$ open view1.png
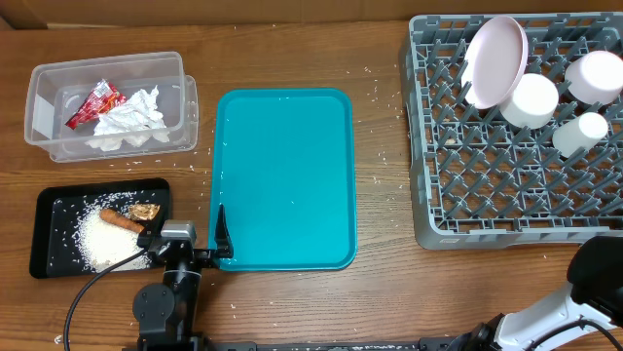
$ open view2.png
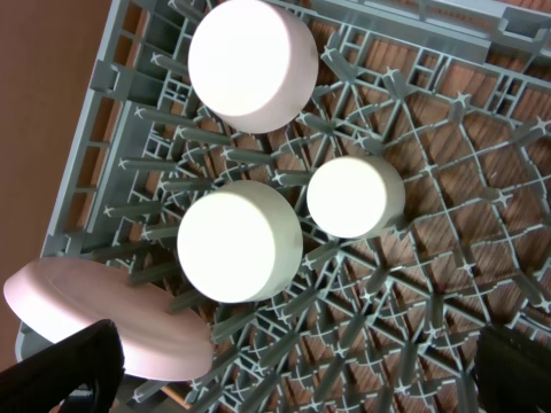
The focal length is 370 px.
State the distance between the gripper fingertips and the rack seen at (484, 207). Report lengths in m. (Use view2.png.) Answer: 0.289
